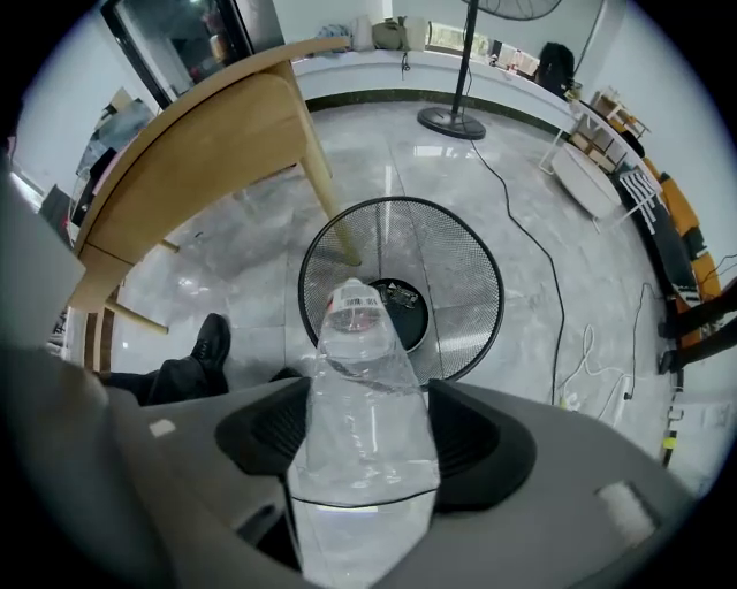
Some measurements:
(1) What's the z-distance of the spot at pixel [394, 199] from the camera, in inches?
Solution: The depth of the spot at pixel [394, 199] is 8.3 inches.
(2) If I'm looking through this camera, how far away is the spot at pixel [426, 257], in inches?
Solution: As far as I can tell, the spot at pixel [426, 257] is 19.0 inches from the camera.
(3) What's the straight distance from the spot at pixel [426, 257] over to the spot at pixel [323, 252], in inches?
Solution: The distance from the spot at pixel [426, 257] to the spot at pixel [323, 252] is 13.8 inches.
(4) Looking at this photo, what's the depth of the spot at pixel [486, 239], in inches?
Solution: The spot at pixel [486, 239] has a depth from the camera of 19.2 inches.
(5) the depth at the spot at pixel [323, 252], in inches?
Solution: The depth of the spot at pixel [323, 252] is 8.8 inches.
